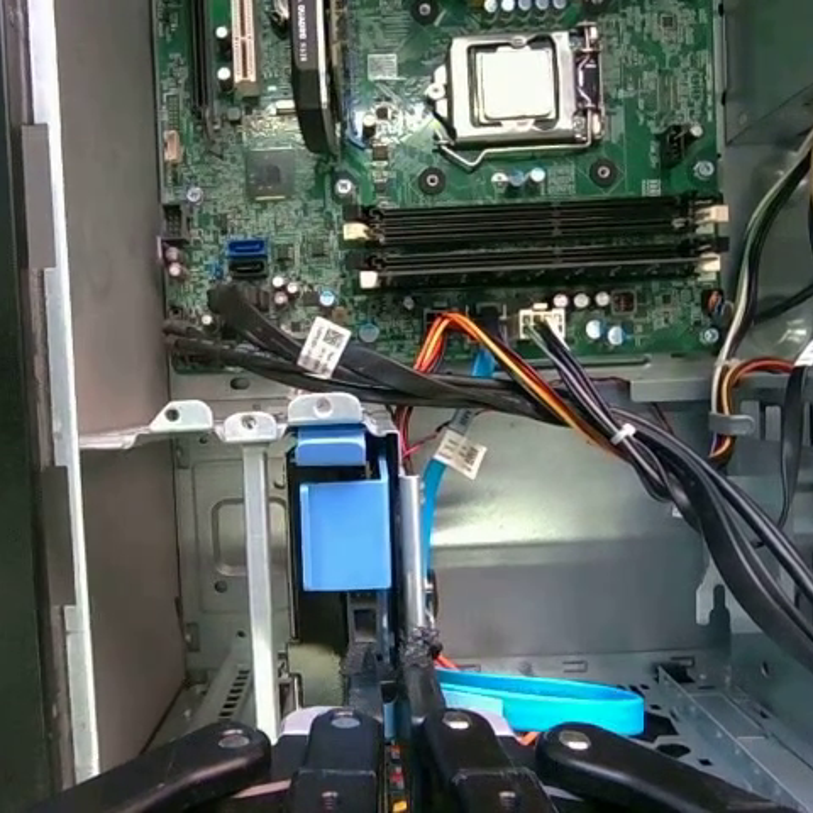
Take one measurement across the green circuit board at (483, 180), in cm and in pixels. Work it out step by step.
Physical size ≈ 24.5 cm
Endpoints: (161, 180), (718, 180)
Size in pixels = 718 − 161 = 557 px
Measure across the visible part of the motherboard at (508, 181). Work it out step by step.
Physical size ≈ 24.5 cm
Endpoints: (161, 181), (718, 181)
Size in pixels = 718 − 161 = 557 px
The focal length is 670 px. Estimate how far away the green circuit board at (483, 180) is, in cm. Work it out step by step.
Distance from the camera = focal length × physical size / size in pixels = 670 × 24.5 / 557 = 29.5 cm
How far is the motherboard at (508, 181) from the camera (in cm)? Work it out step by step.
Distance from the camera = focal length × physical size / size in pixels = 670 × 24.5 / 557 = 29.5 cm
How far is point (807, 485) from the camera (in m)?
0.298
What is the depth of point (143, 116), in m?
0.279
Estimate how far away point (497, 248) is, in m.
0.291
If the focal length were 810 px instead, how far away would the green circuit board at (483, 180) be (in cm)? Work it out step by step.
Distance from the camera = focal length × physical size / size in pixels = 810 × 24.5 / 557 = 35.6 cm
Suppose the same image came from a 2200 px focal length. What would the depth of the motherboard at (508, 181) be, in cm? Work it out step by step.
Distance from the camera = focal length × physical size / size in pixels = 2200 × 24.5 / 557 = 96.8 cm
